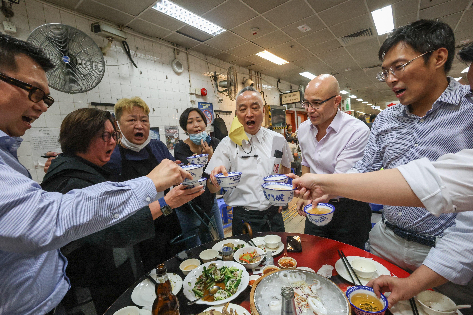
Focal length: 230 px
Is it the case that the black chopstick at (351, 268) lies farther from the camera than the woman wearing face mask at (189, 150)? Return a boolean.
false
distance from camera to point (373, 187)? (in feet) Roughly is fine. Number only.
2
From this vantage point, how far off is point (440, 266)? (in feet) Roughly is fine. Number only.
2
Estimate the camera's range to point (125, 52). (in feet) Roughly is fine. Number only.
8
Using depth, how far is the woman wearing face mask at (189, 150) from point (125, 52)? (in feet) Roughly is fine. Number only.
4
Need depth of point (151, 85) from the camera. (in feet) Roughly is fine. Number only.
9
